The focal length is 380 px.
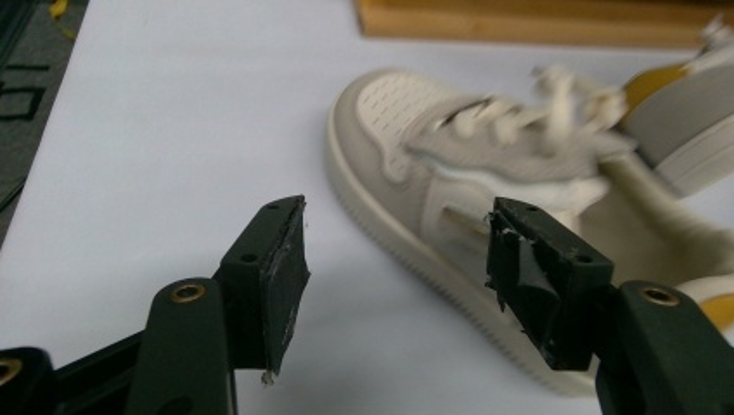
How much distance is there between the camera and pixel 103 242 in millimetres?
144

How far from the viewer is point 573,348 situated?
74 mm

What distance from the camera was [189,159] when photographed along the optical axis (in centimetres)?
17.1

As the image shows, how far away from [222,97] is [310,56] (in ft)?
0.201

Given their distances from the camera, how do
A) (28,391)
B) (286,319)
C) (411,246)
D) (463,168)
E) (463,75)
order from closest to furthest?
1. (28,391)
2. (286,319)
3. (463,168)
4. (411,246)
5. (463,75)

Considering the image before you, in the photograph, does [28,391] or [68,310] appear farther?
[68,310]

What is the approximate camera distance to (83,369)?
0.200 feet

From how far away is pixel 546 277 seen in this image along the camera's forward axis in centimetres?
7.7

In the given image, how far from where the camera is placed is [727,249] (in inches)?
4.18

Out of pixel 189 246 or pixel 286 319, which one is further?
pixel 189 246

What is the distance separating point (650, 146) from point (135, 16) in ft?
1.003

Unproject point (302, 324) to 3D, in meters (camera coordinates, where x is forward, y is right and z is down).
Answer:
(0.140, -0.024, 0.043)

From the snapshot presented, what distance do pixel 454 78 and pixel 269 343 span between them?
0.689 ft

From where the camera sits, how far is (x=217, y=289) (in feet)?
0.218

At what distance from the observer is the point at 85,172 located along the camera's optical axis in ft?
0.522

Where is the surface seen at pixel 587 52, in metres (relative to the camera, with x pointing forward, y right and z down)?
(0.282, 0.167, -0.117)

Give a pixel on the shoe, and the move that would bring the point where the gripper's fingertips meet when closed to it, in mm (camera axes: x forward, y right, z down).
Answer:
(450, 173), offset (10, 18, -19)

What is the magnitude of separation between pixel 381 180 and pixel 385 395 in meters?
0.077
